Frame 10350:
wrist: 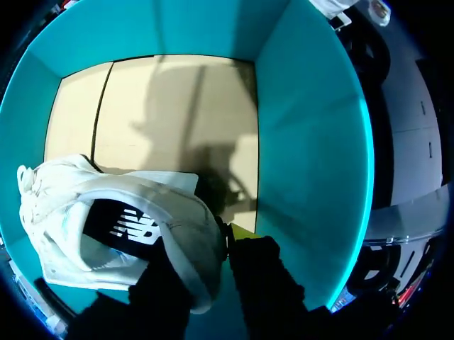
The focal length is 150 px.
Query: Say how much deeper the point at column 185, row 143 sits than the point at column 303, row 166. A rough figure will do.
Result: 6 cm
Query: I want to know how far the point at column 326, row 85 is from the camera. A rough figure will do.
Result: 7 cm
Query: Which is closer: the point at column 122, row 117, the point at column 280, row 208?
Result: the point at column 280, row 208
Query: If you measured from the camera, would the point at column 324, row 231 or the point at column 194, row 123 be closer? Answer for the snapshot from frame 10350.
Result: the point at column 324, row 231
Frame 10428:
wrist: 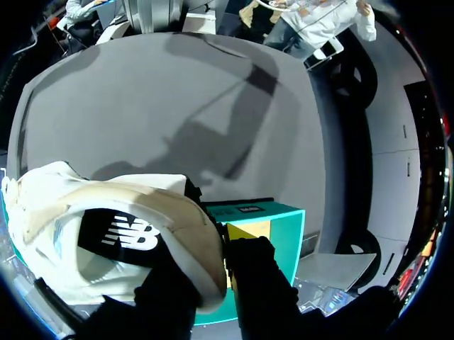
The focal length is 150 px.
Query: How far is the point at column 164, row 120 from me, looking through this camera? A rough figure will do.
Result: 36 cm
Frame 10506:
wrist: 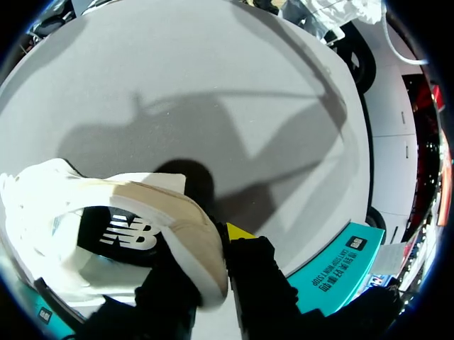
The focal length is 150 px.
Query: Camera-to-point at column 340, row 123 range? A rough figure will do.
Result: 28 cm
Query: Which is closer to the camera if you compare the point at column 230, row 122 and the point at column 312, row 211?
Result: the point at column 230, row 122
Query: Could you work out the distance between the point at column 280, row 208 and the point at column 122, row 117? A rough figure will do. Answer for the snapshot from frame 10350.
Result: 20 cm
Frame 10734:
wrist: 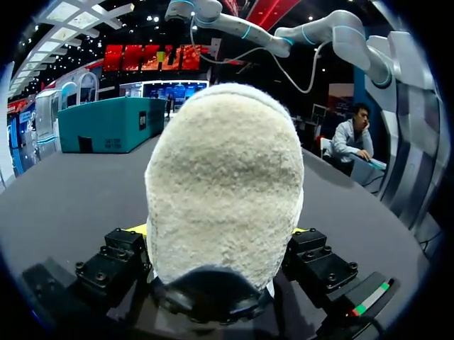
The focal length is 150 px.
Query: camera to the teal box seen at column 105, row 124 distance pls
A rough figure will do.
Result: 28 cm
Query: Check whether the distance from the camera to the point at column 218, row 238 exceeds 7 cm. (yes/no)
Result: no
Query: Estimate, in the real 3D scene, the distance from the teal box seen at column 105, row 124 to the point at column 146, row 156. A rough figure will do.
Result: 15 cm
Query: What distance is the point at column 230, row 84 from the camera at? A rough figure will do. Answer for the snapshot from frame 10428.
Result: 41 cm
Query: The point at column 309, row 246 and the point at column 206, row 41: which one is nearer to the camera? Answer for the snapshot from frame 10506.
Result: the point at column 206, row 41
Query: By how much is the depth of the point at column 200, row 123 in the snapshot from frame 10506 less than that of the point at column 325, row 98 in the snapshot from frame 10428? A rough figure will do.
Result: 137 cm
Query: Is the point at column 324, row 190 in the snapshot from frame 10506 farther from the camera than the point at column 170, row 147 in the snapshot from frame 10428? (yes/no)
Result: no
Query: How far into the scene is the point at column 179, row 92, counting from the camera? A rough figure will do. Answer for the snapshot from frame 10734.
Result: 501 cm
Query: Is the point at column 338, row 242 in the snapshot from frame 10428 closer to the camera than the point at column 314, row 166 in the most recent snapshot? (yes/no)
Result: no
